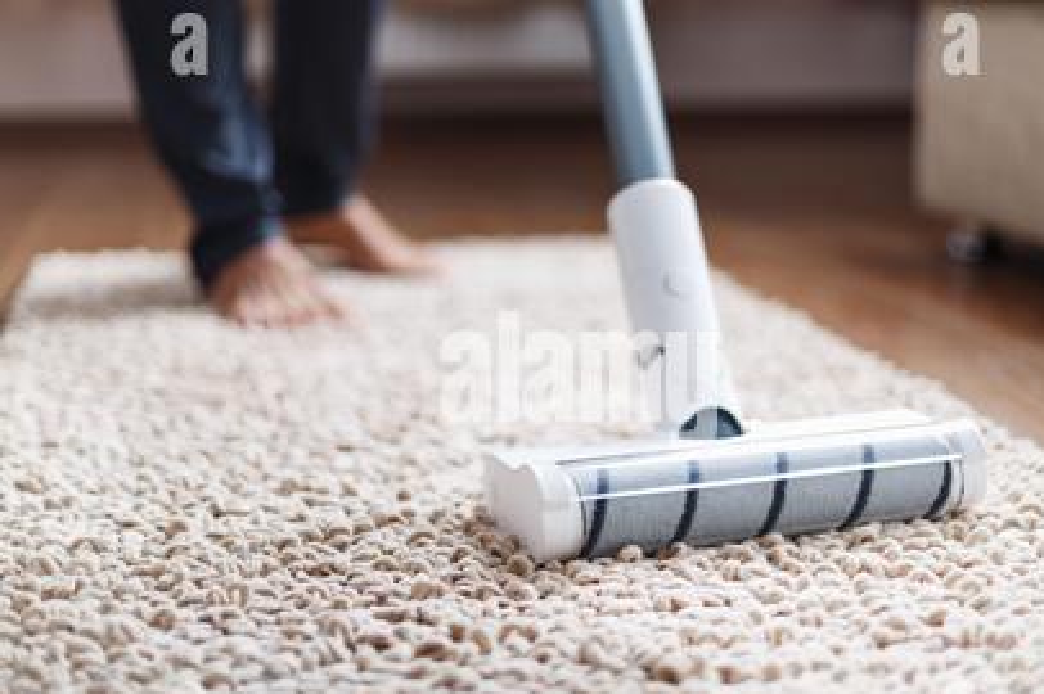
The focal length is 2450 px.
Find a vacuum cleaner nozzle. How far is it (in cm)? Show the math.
Pixel: (734, 484)
Edges: (492, 510), (981, 458)
Apparent size = sqrt((981 - 492)^2 + (510 - 458)^2) = 492 px
Physical size ≈ 24.0 cm
Depth = focal length * physical size / apparent size = 2450 * 24.0 / 492 = 119.5 cm
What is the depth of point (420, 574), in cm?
118.0
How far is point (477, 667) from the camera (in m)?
1.080
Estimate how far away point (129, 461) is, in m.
1.392
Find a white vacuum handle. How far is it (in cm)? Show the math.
Pixel: (669, 302)
Edges: (646, 181), (693, 417)
Apparent size = sqrt((693 - 646)^2 + (417 - 181)^2) = 241 px
Physical size ≈ 12.5 cm
Depth = focal length * physical size / apparent size = 2450 * 12.5 / 241 = 127.1 cm
